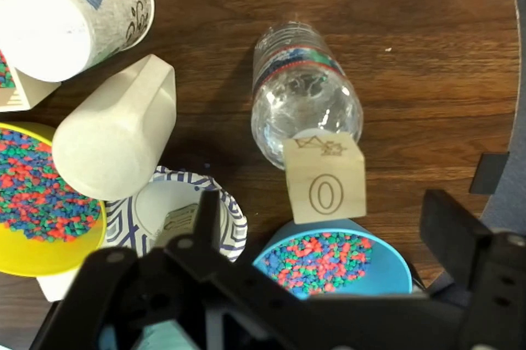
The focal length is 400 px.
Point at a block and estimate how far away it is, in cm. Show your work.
Position in the image: (326, 180)
Edges: (285, 178), (364, 170)
Size in the image = sqrt((364 - 285)^2 + (178 - 170)^2) = 79 px
True size ≈ 3.1 cm
Depth = focal length * true size / size in the image = 400 * 3.1 / 79 = 15.7 cm
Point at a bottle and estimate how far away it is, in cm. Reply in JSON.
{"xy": [306, 103], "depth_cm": 21.1}
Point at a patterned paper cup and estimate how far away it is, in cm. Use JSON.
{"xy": [70, 15], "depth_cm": 24.0}
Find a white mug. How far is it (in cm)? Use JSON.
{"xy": [114, 131], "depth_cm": 29.0}
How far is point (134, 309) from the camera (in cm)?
11.2
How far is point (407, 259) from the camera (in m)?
0.481
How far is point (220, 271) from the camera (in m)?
0.097
